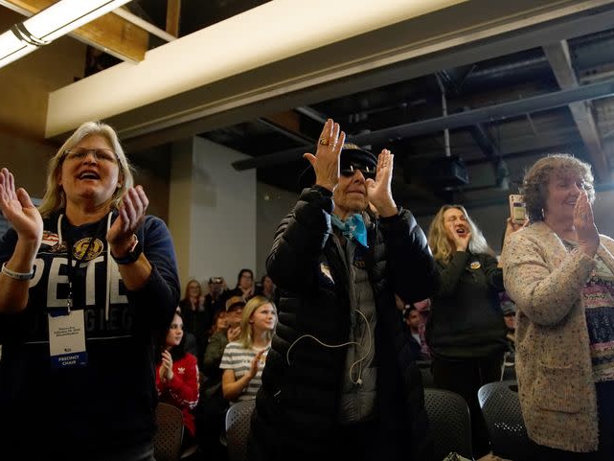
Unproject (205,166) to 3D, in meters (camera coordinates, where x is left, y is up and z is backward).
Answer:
(1.47, 0.93, -6.45)

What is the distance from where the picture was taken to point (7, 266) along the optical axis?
97cm

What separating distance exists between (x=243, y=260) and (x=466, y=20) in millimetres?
4961

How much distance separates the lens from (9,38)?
3016mm

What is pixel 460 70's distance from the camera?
5.16 meters

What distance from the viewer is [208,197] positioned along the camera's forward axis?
6404 millimetres

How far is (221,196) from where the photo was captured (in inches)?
261

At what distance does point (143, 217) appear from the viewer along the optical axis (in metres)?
1.02

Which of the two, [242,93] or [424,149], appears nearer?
[242,93]

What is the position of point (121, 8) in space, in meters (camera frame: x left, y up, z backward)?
(1.42, 1.70, -3.44)

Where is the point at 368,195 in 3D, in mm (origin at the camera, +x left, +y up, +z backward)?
(-175, 101, -1257)

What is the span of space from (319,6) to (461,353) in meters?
2.44

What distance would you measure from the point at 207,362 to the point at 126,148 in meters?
2.91

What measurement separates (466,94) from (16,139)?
529 centimetres

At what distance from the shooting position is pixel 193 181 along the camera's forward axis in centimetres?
622

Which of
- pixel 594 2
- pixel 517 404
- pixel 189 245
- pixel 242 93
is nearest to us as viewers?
pixel 517 404

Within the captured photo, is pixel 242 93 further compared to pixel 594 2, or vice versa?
pixel 242 93

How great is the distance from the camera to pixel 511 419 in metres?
1.69

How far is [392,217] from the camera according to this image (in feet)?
3.98

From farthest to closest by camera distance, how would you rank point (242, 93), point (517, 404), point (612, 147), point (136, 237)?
point (612, 147), point (242, 93), point (517, 404), point (136, 237)

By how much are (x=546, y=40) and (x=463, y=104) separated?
10.7ft

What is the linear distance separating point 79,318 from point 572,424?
1226 millimetres
